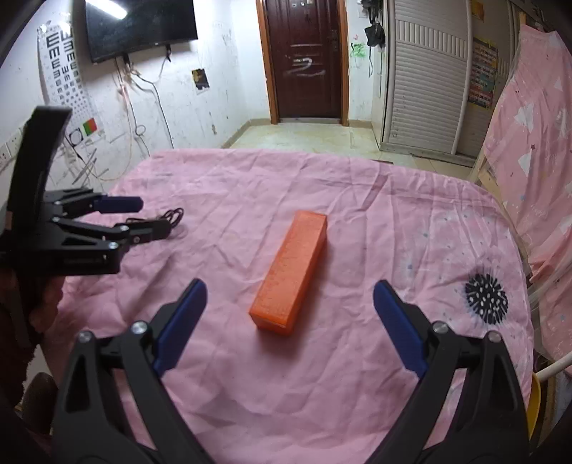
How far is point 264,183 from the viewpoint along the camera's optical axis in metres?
0.239

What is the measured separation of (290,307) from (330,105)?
2568 millimetres

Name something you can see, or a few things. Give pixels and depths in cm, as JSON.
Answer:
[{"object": "desk", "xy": [357, 199], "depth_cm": 20.6}, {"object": "orange box", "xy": [291, 271], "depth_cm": 13.5}, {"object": "dark door", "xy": [304, 61], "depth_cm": 190.9}]

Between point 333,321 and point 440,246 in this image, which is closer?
point 333,321

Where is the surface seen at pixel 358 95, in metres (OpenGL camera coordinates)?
(0.738, 1.404, -1.995)

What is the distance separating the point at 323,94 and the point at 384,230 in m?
2.477

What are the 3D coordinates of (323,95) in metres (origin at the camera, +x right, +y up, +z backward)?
(0.372, 1.466, -2.153)

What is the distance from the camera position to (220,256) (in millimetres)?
175

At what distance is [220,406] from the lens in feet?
0.301

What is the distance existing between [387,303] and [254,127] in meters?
2.683

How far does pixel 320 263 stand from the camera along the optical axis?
0.163m

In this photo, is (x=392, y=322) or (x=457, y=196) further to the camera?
(x=457, y=196)

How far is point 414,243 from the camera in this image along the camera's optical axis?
0.539 feet

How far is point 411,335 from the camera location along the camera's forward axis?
6.9 cm

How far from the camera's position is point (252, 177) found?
0.251 m

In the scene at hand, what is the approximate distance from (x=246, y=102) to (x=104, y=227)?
2.657m

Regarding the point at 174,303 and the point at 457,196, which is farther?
the point at 457,196

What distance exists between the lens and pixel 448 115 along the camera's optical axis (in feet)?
4.466
